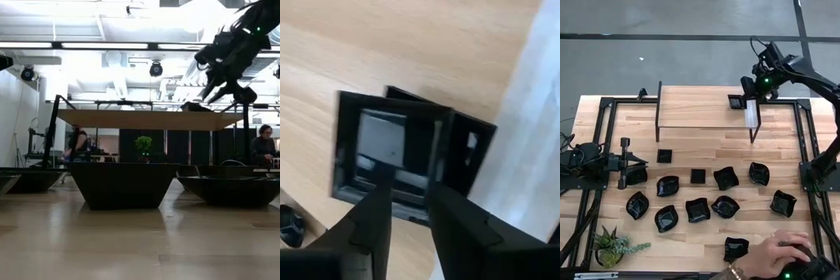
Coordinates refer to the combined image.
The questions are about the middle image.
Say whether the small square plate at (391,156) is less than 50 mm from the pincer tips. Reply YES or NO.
YES
